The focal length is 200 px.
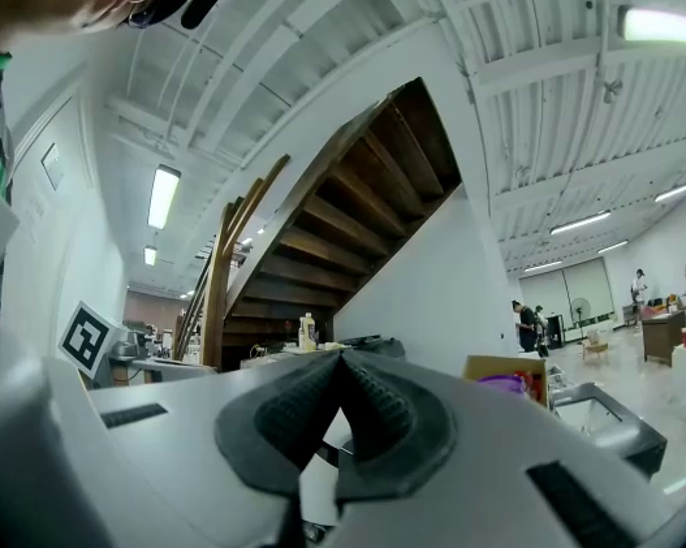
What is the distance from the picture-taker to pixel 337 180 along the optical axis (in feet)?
3.755

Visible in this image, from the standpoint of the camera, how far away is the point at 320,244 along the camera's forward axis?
1.587 meters

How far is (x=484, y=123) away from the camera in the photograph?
0.926m

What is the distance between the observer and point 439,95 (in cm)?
79.6

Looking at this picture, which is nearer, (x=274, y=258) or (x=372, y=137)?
(x=372, y=137)

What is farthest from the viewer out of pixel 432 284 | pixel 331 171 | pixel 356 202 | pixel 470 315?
pixel 432 284

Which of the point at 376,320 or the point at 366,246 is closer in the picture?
the point at 366,246

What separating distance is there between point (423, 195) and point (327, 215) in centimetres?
109.3

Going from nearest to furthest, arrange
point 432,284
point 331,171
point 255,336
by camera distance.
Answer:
point 331,171
point 432,284
point 255,336

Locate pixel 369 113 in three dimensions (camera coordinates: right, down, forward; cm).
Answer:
(14.6, -89.6, 89.7)

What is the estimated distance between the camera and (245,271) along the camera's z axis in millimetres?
1412

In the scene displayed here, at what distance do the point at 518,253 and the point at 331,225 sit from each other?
4.918 metres

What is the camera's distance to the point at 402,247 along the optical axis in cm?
202.9

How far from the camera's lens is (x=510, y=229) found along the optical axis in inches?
115.75

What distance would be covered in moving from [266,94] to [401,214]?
5.044 feet

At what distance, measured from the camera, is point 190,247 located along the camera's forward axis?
9.449 feet

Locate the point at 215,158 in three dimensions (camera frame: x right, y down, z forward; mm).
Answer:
(-1026, -905, 1254)

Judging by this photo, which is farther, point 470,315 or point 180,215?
point 180,215

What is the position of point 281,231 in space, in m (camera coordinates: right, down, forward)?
(-0.393, -0.272, 1.207)

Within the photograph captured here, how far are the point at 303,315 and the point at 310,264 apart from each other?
2.351 feet

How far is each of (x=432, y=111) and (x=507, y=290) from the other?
2.122 meters

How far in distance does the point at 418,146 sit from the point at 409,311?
1.470 meters

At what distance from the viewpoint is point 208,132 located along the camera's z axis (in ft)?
3.112
